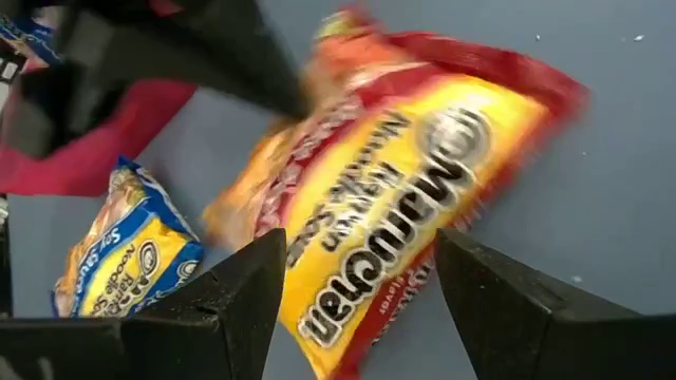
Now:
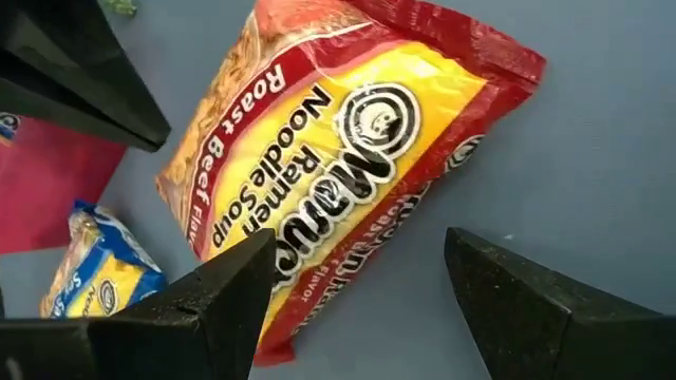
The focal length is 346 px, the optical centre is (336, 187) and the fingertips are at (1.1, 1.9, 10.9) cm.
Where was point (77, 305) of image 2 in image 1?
[113, 259]
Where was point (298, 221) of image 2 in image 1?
[383, 231]
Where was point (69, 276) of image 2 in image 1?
[106, 230]
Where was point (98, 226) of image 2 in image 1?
[143, 187]
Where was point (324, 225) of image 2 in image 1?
[408, 234]
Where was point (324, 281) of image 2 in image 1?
[399, 292]
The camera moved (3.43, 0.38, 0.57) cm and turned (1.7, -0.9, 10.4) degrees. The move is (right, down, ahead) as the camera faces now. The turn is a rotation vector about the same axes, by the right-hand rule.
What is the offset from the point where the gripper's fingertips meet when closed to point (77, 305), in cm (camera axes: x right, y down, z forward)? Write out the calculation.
In image 1: (113, 259)
Lens distortion: small
Without the rotation = (113, 259) rotated by (-1.7, 0.9, -10.4) degrees = (136, 308)
Disparity in x = 136 − 77 = 59 px
Pixels from centre = 136 − 336 = -200 px
Depth = (focal length × move right − pixels from centre × move ahead) / disparity = (346 × 3.43 − (-200) × 0.57) / 59 = (1186.78 − (-114)) / 59 = 1300.78 / 59 = 22.0 cm
Right of the camera ≈ -16.7 cm
Down from the camera ≈ 7.6 cm
From the fingertips = (right, down, depth) − fingertips = (-16.7, 7.6, 22.0) − (1.1, 1.9, 10.9) = (-17.8, 5.7, 11.1) cm
Between the fingers? no
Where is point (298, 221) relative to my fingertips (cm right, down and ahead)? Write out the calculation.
In image 1: (383, 231)
Lens distortion: small
Without the rotation = (383, 231) rotated by (-1.7, 0.9, -10.4) degrees = (397, 232)
Disparity in x = 397 − 298 = 99 px
Pixels from centre = 397 − 336 = 61 px
Depth = (focal length × move right − pixels from centre × move ahead) / disparity = (346 × 3.43 − 61 × 0.57) / 99 = (1186.78 − 34.77) / 99 = 1152.01 / 99 = 11.6 cm
Right of the camera = (x − centre x) × depth / focal length = (298 − 336) × 11.6 / 346 = -1.3 cm
Down from the camera = (y − centre y) × depth / focal length = (221 − 187) × 11.6 / 346 = 1.1 cm
From the fingertips = (right, down, depth) − fingertips = (-1.3, 1.1, 11.6) − (1.1, 1.9, 10.9) = (-2.4, -0.8, 0.7) cm
Between the fingers? maybe
